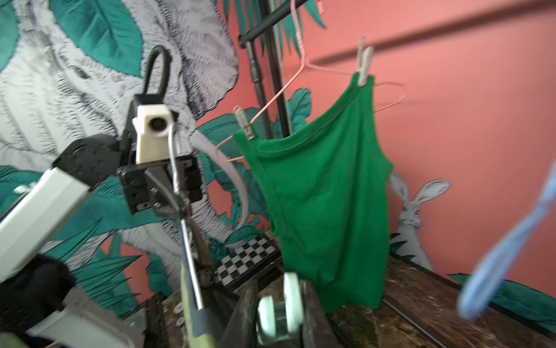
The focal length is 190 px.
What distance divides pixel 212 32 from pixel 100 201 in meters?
0.62

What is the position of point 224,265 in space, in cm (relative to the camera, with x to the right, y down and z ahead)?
(-20.1, 31.5, 76.5)

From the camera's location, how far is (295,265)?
495mm

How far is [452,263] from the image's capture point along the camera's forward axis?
56.6 cm

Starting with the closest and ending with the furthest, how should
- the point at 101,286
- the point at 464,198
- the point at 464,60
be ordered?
the point at 464,60 < the point at 464,198 < the point at 101,286

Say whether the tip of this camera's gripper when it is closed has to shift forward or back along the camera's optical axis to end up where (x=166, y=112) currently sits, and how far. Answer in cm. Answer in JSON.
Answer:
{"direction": "forward", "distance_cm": 13.4}

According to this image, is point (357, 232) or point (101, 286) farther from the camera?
point (101, 286)

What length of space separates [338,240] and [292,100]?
0.60 meters

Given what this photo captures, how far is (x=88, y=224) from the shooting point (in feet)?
1.93

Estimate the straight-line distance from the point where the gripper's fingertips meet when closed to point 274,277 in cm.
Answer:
65.6

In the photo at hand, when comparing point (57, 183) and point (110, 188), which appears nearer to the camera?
point (57, 183)

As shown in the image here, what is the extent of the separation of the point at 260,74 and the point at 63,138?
0.54 m

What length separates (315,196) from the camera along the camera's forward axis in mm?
423

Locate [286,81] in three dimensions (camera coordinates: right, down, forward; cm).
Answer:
(4.9, -39.0, 83.6)

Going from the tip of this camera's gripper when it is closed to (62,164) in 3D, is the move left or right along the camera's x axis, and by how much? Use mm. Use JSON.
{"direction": "left", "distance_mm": 292}

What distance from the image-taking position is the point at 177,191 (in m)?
0.23

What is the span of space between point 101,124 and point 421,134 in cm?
88.6

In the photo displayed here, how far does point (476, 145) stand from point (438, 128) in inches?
3.18

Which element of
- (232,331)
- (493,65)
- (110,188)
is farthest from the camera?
(110,188)

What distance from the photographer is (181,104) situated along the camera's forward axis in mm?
656

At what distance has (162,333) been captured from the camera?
0.61 meters

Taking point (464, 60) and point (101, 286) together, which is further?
point (101, 286)

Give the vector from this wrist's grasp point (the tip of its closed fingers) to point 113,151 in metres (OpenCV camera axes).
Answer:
(-0.239, -0.088, 0.192)

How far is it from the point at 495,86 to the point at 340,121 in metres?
0.33

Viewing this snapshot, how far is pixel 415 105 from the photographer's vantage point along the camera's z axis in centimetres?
50.8

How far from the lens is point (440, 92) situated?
1.514 ft

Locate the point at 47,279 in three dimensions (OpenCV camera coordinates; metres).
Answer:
(-0.376, 0.155, 0.321)
